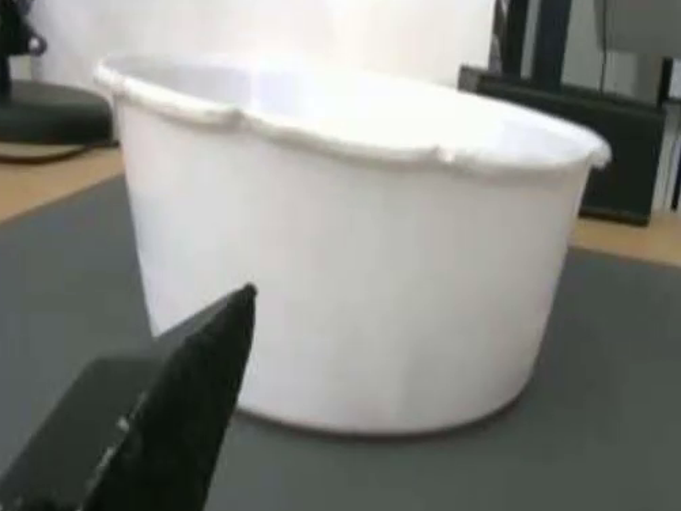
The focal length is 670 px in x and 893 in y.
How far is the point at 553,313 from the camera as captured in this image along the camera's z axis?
0.422m

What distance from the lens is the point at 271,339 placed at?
26.3 centimetres

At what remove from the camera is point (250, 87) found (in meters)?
0.403

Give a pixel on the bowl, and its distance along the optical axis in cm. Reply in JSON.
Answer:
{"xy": [352, 257], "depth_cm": 24.5}

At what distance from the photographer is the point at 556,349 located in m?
0.373

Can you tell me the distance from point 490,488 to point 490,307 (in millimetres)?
56

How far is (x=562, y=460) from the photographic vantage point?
0.906 ft

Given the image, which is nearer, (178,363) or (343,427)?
(178,363)

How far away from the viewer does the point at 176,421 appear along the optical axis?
0.103 meters

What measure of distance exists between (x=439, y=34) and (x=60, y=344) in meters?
0.562

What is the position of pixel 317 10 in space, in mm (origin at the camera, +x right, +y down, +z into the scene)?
(-22, -212, 799)

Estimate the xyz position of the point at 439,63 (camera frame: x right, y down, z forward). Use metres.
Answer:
(0.120, -0.171, 0.789)

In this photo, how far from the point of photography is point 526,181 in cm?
25.0

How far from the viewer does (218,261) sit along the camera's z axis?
25.9cm

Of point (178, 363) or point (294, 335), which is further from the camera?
point (294, 335)

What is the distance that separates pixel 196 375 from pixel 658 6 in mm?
1971

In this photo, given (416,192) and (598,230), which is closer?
(416,192)
